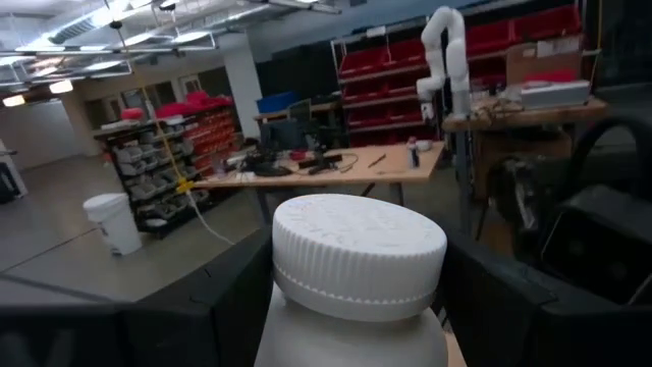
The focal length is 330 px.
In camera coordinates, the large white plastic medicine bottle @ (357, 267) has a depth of 0.08 m.
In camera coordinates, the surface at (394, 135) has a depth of 4.01 m.
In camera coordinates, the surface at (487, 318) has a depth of 0.07 m.
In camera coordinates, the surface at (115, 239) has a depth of 2.99 m.
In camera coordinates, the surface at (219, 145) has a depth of 3.94 m.
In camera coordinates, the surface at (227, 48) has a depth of 5.37 m.
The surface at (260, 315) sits 0.09 m from the camera.
